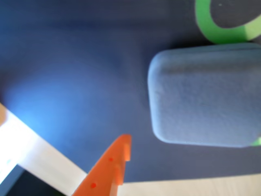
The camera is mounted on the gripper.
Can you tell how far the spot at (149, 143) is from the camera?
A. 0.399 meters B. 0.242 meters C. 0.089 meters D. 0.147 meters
D

